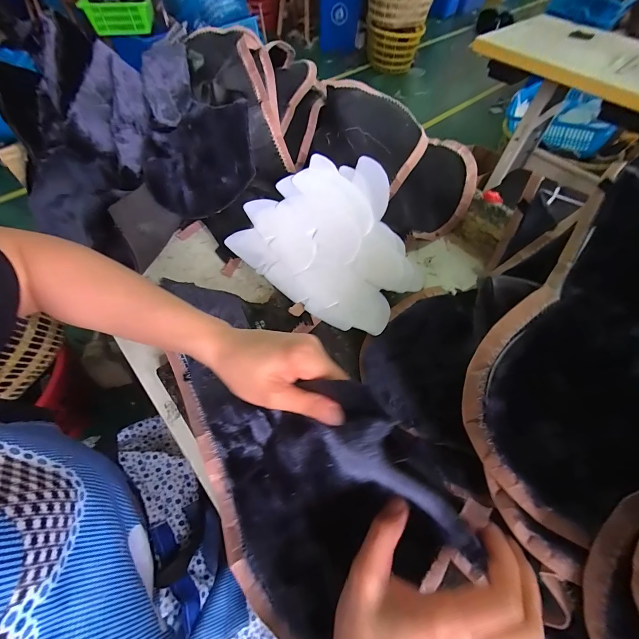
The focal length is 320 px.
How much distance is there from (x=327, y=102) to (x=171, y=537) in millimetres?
689

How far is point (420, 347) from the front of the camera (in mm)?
381

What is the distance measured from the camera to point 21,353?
82.0 centimetres

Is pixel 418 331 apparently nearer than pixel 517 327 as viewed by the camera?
No

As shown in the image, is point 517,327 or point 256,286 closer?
point 517,327

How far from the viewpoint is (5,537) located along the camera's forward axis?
0.510ft

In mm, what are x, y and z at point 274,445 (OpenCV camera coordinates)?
(-43, 120, 304)

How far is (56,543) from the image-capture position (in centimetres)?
18.1

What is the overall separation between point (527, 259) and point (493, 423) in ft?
1.039

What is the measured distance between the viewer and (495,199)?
495mm

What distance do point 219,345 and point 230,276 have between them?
0.254 m

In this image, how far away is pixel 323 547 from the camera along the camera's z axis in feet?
0.907

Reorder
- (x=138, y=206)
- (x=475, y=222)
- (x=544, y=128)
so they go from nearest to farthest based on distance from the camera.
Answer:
(x=138, y=206), (x=475, y=222), (x=544, y=128)

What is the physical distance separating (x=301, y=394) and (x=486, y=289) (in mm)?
212

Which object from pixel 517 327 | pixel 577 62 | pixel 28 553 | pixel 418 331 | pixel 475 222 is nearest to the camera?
pixel 28 553

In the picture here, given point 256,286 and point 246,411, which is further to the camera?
point 256,286

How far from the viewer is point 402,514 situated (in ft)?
0.807

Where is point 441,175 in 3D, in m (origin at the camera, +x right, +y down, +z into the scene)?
(0.203, -0.240, 0.530)

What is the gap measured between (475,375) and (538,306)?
0.084 m

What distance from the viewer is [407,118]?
21.95 inches

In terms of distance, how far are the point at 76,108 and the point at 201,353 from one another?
51.6cm

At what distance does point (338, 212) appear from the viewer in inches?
19.82

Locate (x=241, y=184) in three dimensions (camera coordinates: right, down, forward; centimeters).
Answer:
(-12.6, -21.8, 51.4)
